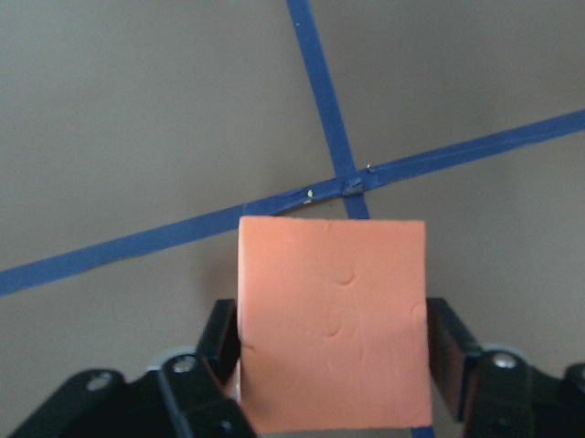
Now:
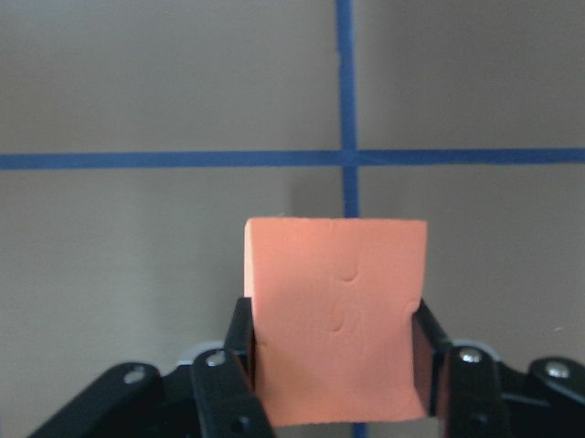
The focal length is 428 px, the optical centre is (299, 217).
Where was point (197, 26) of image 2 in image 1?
out of view
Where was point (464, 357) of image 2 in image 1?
on the gripper
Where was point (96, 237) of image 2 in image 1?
out of view
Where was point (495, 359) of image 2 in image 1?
on the gripper
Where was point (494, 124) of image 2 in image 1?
[73, 223]
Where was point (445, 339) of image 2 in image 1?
on the gripper
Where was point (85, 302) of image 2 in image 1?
out of view
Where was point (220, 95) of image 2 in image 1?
out of view
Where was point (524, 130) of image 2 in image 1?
[116, 221]
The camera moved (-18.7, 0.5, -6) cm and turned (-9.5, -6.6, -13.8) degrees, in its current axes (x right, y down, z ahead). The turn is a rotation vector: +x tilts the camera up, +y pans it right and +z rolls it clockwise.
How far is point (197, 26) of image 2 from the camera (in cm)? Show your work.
In image 1: out of view, so can't triangulate
Depth ~ 24.8 cm
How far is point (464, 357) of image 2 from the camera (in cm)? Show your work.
In image 1: it moves with the camera, so can't triangulate
Depth ~ 11.1 cm
